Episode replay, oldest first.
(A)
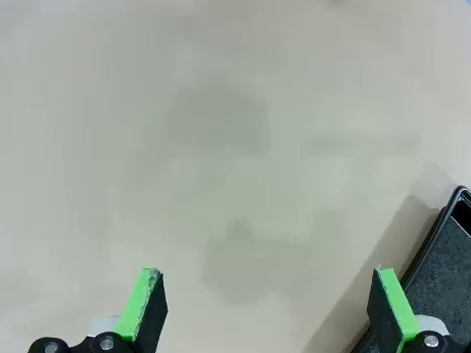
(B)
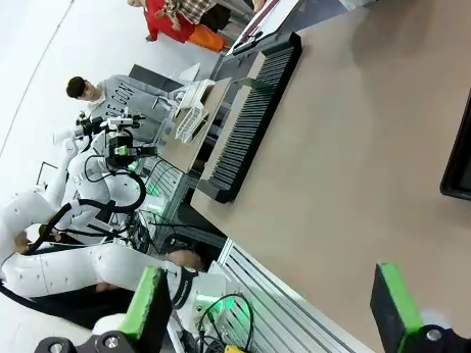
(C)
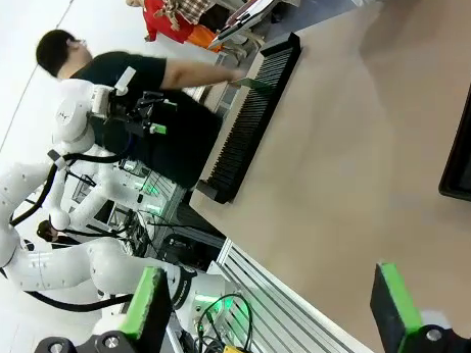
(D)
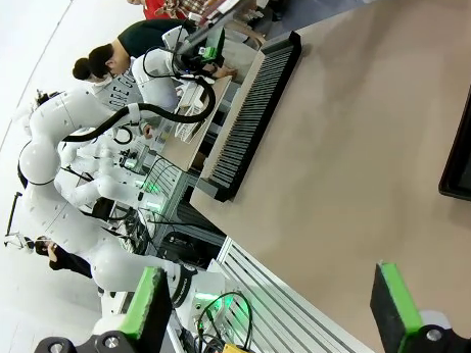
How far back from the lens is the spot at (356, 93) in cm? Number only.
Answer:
63.2
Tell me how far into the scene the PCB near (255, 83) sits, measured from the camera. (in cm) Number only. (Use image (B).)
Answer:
100.1
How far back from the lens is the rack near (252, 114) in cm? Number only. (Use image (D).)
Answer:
96.8
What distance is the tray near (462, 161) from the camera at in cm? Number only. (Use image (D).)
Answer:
36.3
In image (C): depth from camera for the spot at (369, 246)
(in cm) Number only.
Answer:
46.9
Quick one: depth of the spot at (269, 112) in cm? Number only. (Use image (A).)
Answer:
26.3
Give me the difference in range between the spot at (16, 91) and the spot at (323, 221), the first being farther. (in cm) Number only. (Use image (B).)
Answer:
387.6
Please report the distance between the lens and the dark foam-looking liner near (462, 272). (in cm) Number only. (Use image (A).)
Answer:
25.1
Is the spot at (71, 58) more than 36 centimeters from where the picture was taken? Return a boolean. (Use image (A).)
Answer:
false
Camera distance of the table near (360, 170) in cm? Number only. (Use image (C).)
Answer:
54.6
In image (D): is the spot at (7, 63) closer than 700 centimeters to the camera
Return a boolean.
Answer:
true
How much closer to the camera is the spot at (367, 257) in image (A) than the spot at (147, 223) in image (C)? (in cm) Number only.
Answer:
185.7
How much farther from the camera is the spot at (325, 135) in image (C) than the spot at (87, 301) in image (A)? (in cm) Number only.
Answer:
43.6
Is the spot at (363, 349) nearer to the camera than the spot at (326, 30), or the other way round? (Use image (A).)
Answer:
spot at (363, 349)
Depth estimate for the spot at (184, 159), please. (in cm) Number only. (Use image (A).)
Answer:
25.3
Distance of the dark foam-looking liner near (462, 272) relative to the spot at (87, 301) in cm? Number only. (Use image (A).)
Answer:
28.6
